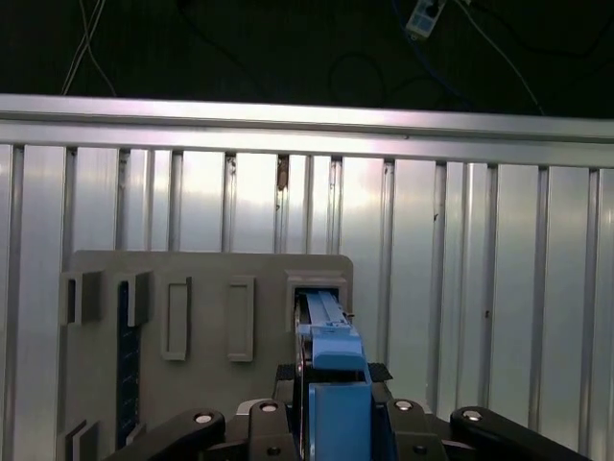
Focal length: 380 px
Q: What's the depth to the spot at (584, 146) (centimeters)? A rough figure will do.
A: 29
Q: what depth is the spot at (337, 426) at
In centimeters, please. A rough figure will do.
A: 12
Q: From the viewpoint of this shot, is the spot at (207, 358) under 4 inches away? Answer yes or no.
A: No.
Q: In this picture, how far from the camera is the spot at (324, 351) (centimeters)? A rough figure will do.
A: 13
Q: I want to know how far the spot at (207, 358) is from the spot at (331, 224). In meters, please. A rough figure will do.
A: 0.13
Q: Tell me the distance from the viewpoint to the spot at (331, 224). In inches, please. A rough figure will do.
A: 11
